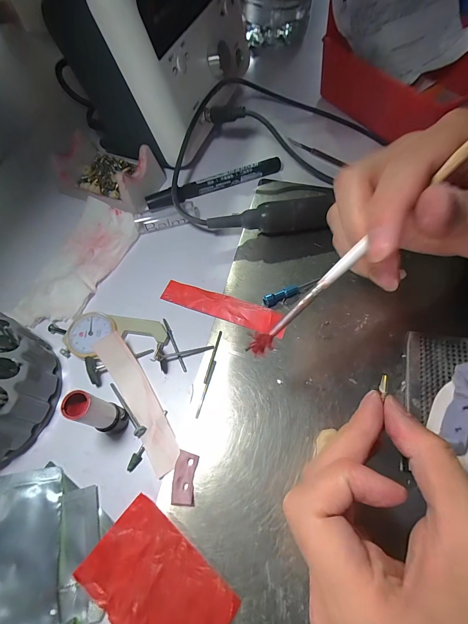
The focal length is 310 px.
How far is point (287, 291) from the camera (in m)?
0.255
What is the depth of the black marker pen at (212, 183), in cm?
31.9
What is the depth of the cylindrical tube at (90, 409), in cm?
19.5
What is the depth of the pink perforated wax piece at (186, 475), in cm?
20.0
